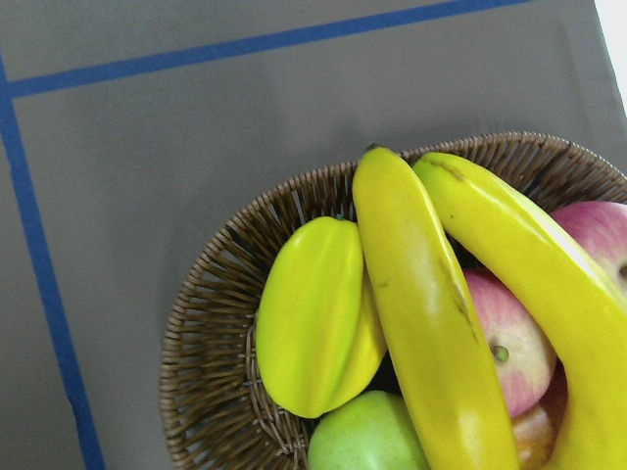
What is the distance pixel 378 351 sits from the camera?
22.1 centimetres

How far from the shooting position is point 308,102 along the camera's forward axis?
289 mm

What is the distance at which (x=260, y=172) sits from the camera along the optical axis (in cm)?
28.1

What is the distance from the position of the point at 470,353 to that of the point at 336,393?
0.231 ft

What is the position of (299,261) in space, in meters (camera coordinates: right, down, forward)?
(-0.007, 0.014, 0.221)

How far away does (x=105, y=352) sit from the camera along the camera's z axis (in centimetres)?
26.0

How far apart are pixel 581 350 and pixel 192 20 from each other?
0.910 ft

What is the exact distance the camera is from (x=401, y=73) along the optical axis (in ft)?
0.988

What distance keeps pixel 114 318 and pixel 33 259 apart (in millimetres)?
55

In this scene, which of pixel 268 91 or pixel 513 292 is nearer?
pixel 513 292

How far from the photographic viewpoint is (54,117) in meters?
0.261

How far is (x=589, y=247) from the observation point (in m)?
0.234

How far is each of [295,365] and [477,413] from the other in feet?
0.267

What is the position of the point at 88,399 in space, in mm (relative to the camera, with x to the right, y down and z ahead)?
(-128, 95, 257)

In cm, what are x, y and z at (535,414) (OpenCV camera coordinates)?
(11.4, 9.3, 23.2)

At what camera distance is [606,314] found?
0.636ft

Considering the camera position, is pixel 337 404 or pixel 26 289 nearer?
pixel 337 404

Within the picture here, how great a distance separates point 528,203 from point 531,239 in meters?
0.021

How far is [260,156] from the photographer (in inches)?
11.09

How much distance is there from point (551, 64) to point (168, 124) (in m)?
0.268

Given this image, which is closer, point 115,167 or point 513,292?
point 513,292

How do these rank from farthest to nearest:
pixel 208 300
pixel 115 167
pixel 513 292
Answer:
pixel 115 167 > pixel 208 300 > pixel 513 292

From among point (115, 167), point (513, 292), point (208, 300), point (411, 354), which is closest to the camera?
point (411, 354)
